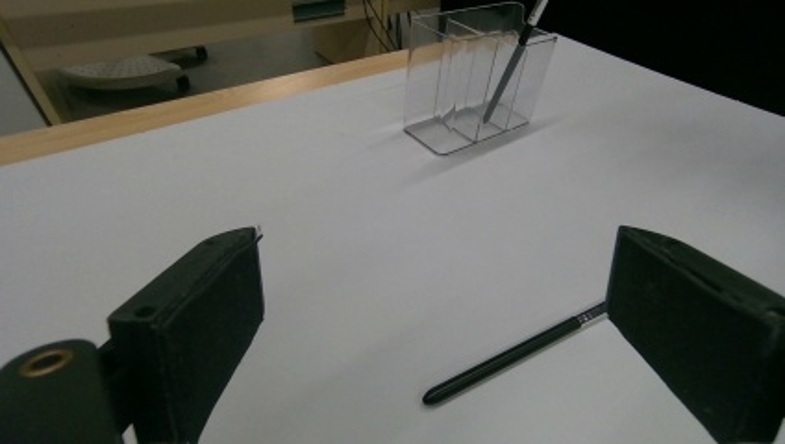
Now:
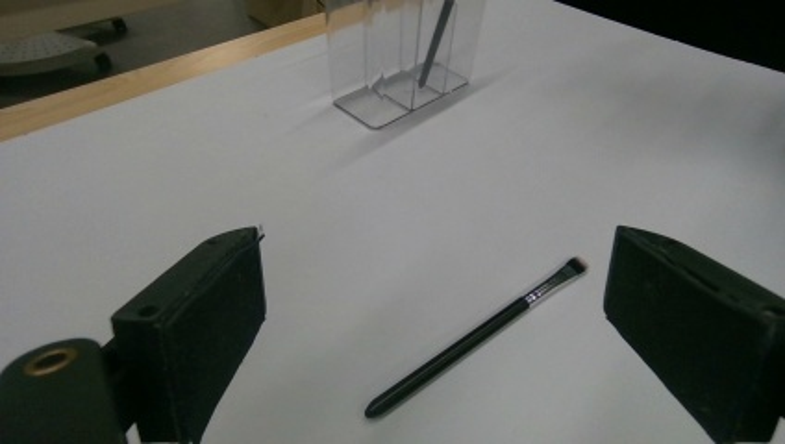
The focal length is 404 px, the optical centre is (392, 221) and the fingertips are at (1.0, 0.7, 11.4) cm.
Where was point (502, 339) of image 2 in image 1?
[554, 351]
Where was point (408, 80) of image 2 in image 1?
[473, 115]
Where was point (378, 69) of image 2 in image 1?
[450, 102]
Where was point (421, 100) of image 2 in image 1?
[484, 134]
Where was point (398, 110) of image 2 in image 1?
[463, 140]
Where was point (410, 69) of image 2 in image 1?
[476, 106]
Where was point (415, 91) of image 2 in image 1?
[480, 126]
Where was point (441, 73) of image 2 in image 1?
[504, 112]
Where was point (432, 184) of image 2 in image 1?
[491, 207]
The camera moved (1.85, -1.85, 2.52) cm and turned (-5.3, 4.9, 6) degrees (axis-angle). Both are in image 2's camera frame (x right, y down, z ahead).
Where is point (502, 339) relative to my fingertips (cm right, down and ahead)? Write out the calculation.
In image 1: (554, 351)
Lens distortion: small
Corrected for the turn = (554, 351) rotated by (5.3, -4.9, -6) degrees = (522, 293)
Shift in y = 293 - 339 = -46 px
Pixels from centre = 293 - 221 = 72 px
Depth = (focal length × move down - pixels from centre × move ahead) / shift = (404 × (-1.85) - 72 × 2.52) / (-46) = (-747.4 - 181.44) / (-46) = -928.84 / (-46) = 20.2 cm
Right of the camera = (x - centre x) × depth / focal length = (502 - 392) × 20.2 / 404 = 5.5 cm
Down from the camera = (y - centre y) × depth / focal length = (339 - 221) × 20.2 / 404 = 5.9 cm
Offset = (right, down, depth) - fingertips = (5.5, 5.9, 20.2) - (1.0, 0.7, 11.4) = (4.5, 5.2, 8.8) cm
Between the fingers? no
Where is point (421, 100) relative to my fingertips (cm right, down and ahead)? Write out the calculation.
In image 1: (484, 134)
Lens distortion: small
Corrected for the turn = (484, 134) rotated by (5.3, -4.9, -6) degrees = (439, 88)
Shift in x = 439 - 421 = 18 px
Pixels from centre = 439 - 392 = 47 px
Depth = (focal length × move right - pixels from centre × move ahead) / shift = (404 × 1.85 - 47 × 2.52) / 18 = (747.4 - 118.44) / 18 = 628.96 / 18 = 34.9 cm
Right of the camera = (x - centre x) × depth / focal length = (421 - 392) × 34.9 / 404 = 2.5 cm
Down from the camera = (y - centre y) × depth / focal length = (100 - 221) × 34.9 / 404 = -10.5 cm
Offset = (right, down, depth) - fingertips = (2.5, -10.5, 34.9) - (1.0, 0.7, 11.4) = (1.5, -11.2, 23.5) cm
Between the fingers? no
